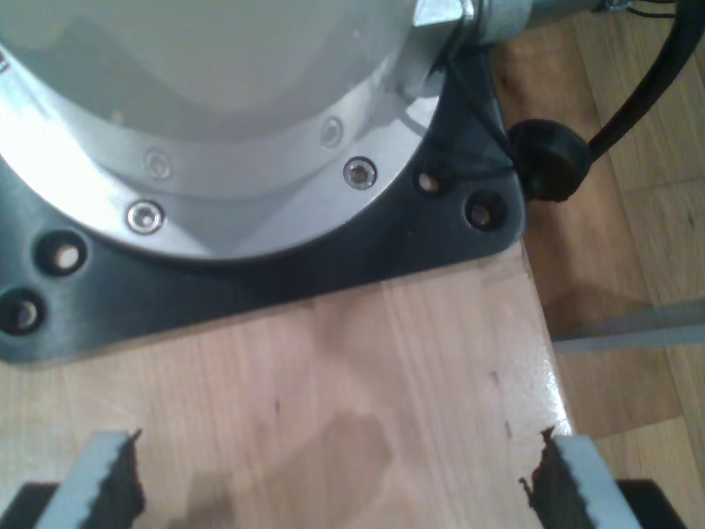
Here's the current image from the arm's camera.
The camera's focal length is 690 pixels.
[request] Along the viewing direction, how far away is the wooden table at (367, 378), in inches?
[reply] 7.3 inches
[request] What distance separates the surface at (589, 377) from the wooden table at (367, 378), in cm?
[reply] 87.8 centimeters
